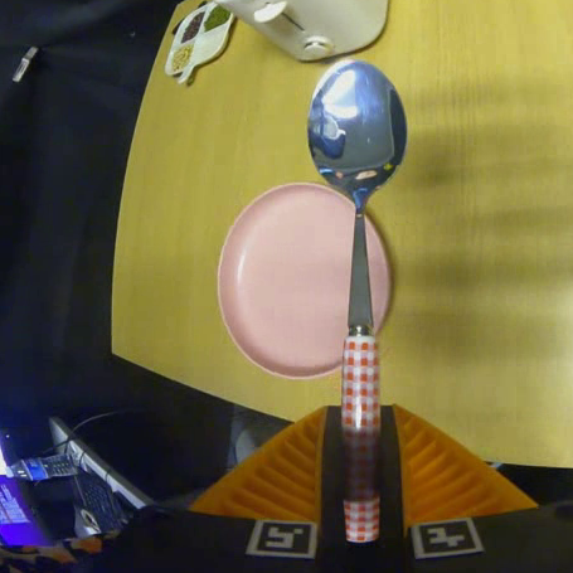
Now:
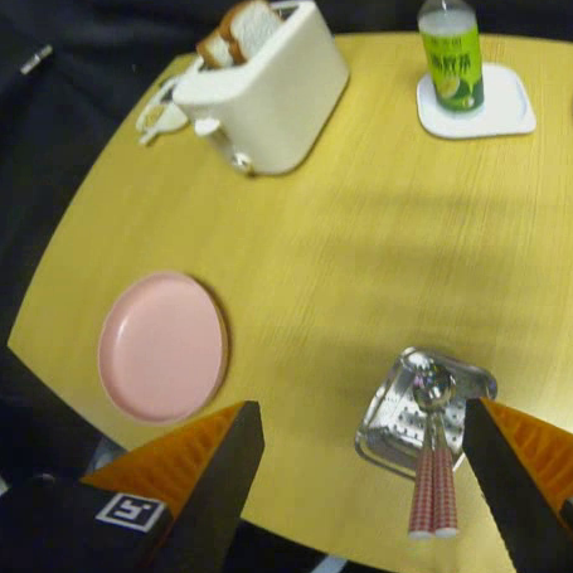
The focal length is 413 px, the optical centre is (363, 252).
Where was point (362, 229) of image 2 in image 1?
[489, 73]
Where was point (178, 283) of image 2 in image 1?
[293, 195]
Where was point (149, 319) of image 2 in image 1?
[271, 247]
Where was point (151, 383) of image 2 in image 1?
[297, 321]
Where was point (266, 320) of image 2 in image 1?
[418, 196]
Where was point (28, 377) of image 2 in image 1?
[143, 375]
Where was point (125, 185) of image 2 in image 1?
[180, 129]
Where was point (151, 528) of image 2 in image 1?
on the gripper
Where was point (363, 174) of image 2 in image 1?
[459, 24]
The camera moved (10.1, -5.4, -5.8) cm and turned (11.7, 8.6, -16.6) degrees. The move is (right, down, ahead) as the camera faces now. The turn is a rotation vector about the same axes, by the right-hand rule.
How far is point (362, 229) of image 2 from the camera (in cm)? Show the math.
Same point in image 1: (489, 73)
Lens distortion: too large to triangulate
Depth ≈ 43.0 cm
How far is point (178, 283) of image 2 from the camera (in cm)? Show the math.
Same point in image 1: (293, 195)
Lens distortion: too large to triangulate
Depth ≈ 46.2 cm
